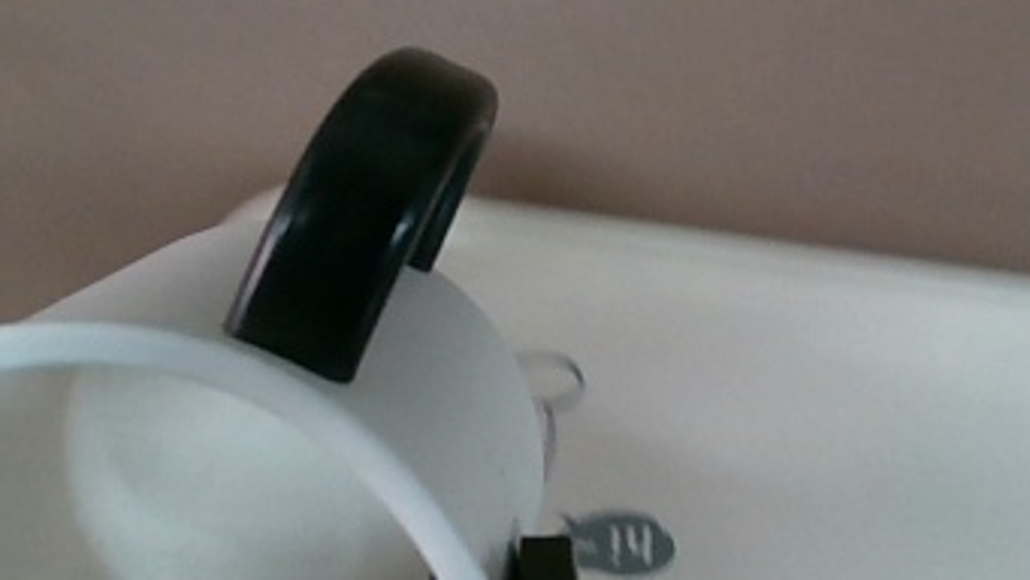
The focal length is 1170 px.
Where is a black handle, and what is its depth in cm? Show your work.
Pixel: (366, 209)
Endpoints: (294, 362), (438, 59)
Size in pixels = √((438 − 294)² + (362 − 59)²) = 335 px
Real size ≈ 3.8 cm
Depth = focal length × real size ÷ size in pixels = 1170 × 3.8 ÷ 335 = 13.3 cm
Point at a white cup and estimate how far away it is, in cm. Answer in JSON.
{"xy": [83, 512], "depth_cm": 18.7}
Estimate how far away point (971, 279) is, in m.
0.285
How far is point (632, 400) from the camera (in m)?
0.281
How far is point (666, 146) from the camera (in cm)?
27.7
